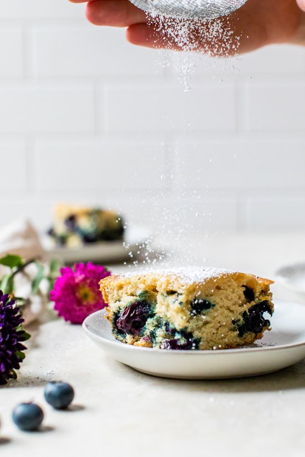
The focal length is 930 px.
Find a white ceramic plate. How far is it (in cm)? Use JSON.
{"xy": [99, 248], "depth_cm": 83.7}
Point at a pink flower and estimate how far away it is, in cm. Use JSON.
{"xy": [79, 291], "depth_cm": 61.1}
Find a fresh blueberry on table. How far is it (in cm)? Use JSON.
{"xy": [28, 416], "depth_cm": 42.0}
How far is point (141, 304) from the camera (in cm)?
50.6
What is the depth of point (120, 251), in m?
0.844
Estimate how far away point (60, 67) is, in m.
1.130
